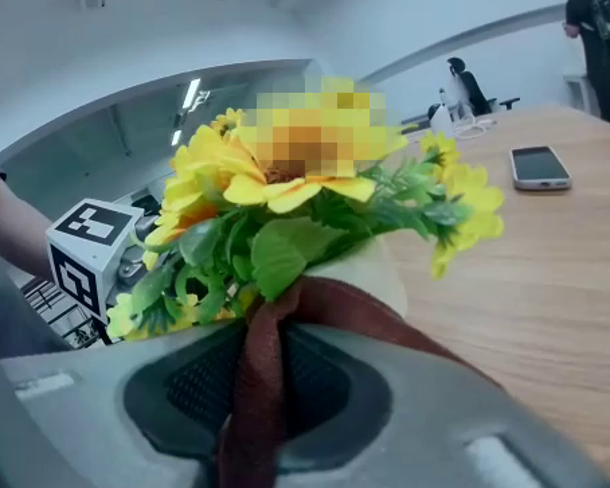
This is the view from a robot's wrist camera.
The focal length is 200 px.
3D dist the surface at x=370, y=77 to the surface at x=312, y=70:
91 cm
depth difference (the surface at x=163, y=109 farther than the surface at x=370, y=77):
88 cm
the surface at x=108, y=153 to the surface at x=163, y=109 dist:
203 cm
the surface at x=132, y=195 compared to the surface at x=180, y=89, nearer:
The surface at x=180, y=89
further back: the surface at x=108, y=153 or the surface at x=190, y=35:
The surface at x=108, y=153
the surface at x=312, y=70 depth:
256 cm
